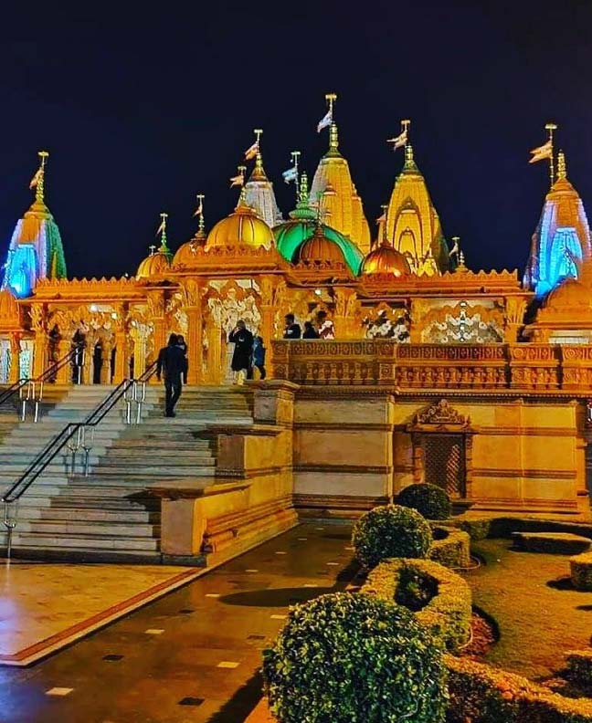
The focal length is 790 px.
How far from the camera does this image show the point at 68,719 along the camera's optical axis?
4.83m

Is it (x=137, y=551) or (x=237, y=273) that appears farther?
(x=237, y=273)

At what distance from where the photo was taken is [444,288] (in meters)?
24.2

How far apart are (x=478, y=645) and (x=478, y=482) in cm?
1041

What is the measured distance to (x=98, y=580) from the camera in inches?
357

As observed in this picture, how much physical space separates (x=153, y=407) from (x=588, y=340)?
15173 mm

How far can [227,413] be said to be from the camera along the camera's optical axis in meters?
15.7

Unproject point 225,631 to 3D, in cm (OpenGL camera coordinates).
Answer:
(-63, -238, -696)

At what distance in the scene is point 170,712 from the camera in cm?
501

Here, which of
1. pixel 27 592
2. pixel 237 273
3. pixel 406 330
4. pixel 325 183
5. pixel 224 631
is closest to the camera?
pixel 224 631

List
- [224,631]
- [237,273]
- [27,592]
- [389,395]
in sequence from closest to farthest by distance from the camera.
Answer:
[224,631] < [27,592] < [389,395] < [237,273]

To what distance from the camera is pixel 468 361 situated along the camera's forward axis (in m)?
17.0

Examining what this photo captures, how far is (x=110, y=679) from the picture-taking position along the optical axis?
559cm

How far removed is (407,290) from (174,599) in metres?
17.6

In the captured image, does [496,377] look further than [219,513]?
Yes

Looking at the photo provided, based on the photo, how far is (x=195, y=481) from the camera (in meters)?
11.3

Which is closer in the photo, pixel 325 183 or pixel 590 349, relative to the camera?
pixel 590 349

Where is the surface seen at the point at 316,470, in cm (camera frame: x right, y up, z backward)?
(42, -225, -1627)

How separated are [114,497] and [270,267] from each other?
10.7 meters

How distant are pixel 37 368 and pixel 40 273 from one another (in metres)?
7.95

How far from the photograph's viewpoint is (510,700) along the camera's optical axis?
4203mm

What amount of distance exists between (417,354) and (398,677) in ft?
44.9

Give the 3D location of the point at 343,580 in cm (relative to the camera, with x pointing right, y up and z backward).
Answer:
(57, -263, -949)
